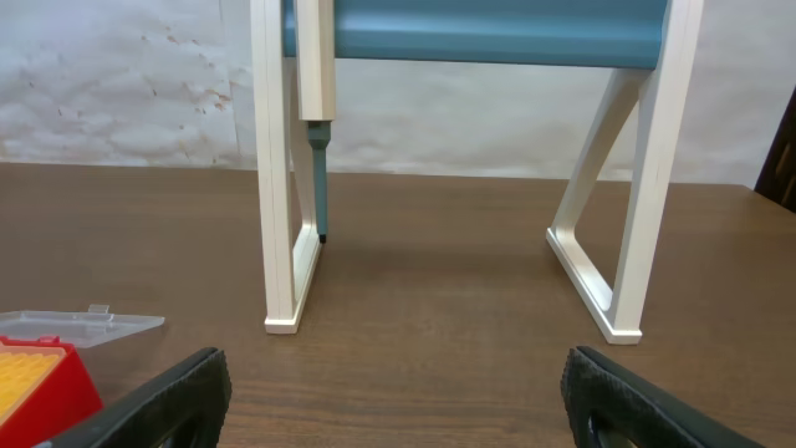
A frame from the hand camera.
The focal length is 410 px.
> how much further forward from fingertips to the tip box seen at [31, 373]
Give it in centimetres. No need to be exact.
It's 8 cm.
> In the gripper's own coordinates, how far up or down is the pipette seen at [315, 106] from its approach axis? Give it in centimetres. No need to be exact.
Move 2 cm up.
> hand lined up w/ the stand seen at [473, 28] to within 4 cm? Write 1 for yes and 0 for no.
0
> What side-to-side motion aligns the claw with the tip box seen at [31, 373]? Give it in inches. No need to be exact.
Just about 8 in to the left.
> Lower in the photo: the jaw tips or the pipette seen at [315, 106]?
The jaw tips are lower in the photo.
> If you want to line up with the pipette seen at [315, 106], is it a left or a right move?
That's left.
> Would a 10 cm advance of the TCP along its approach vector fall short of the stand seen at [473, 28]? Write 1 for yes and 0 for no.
1
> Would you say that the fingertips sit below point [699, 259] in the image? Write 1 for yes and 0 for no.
1.
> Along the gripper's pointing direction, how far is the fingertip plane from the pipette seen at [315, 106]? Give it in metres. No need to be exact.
0.20 m forward.
